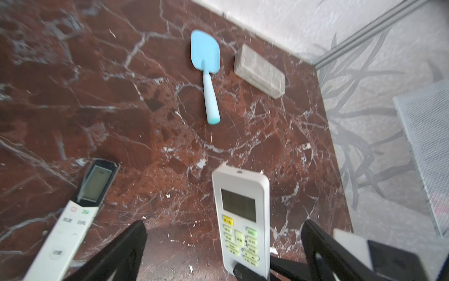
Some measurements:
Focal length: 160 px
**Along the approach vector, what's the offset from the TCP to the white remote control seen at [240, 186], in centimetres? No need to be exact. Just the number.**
4

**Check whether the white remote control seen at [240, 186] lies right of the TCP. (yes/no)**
yes

